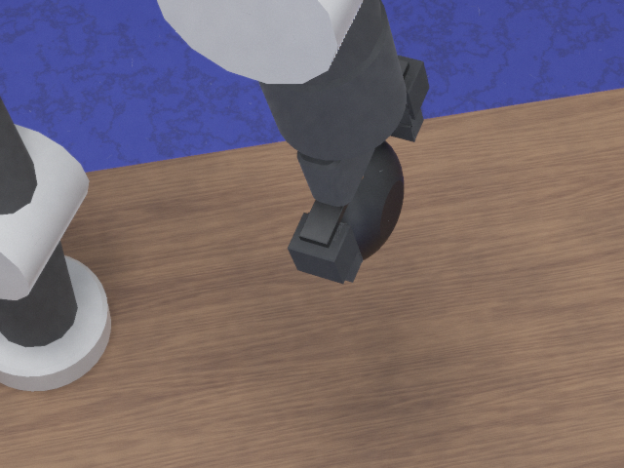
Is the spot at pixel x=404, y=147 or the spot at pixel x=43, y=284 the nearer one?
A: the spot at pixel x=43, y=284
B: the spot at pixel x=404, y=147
A
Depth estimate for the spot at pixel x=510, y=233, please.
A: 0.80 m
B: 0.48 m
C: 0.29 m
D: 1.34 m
D
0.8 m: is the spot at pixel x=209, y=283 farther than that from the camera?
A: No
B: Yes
B
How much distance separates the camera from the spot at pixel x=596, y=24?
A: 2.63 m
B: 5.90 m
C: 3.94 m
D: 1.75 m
A
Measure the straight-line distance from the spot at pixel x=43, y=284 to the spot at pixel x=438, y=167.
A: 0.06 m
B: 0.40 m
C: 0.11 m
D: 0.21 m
B
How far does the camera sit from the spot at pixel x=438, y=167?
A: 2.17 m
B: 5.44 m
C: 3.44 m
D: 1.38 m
D
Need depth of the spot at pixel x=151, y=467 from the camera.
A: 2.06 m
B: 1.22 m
B
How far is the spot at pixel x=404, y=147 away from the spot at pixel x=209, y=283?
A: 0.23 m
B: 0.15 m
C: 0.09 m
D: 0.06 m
A
